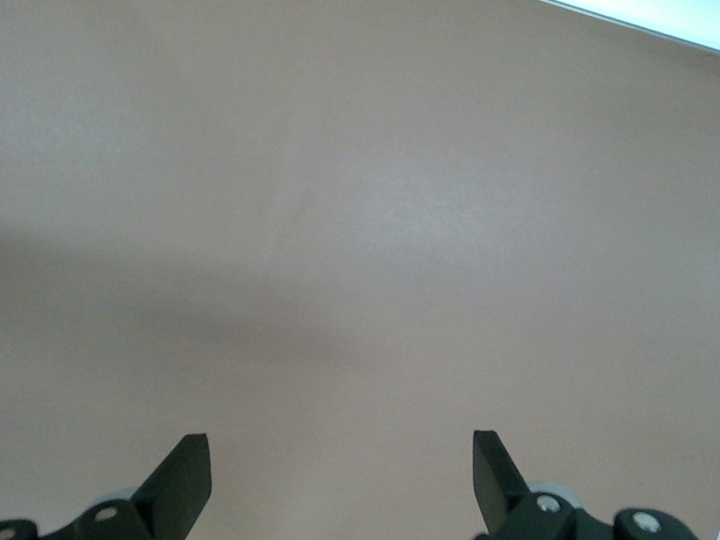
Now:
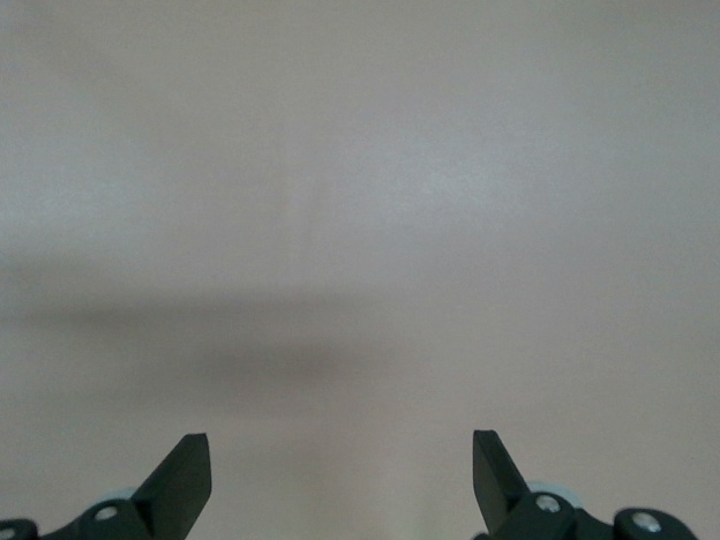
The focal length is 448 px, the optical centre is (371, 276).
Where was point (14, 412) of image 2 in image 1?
out of view
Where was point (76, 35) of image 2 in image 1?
out of view
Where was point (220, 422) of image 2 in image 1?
[136, 410]
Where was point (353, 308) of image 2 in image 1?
[309, 328]
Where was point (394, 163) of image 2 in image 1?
[391, 192]
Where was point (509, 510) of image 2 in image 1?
on the gripper
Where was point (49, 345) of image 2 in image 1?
out of view
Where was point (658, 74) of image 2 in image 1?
[669, 181]
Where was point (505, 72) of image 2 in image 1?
[526, 135]
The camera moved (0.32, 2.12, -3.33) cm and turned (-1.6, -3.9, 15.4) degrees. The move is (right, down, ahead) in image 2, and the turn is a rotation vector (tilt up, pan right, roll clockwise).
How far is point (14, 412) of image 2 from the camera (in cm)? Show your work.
Same point in image 1: out of view, so can't triangulate
Estimated depth ≈ 67.9 cm
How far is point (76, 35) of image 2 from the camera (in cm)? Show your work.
Same point in image 1: out of view, so can't triangulate
Estimated depth ≈ 61.0 cm
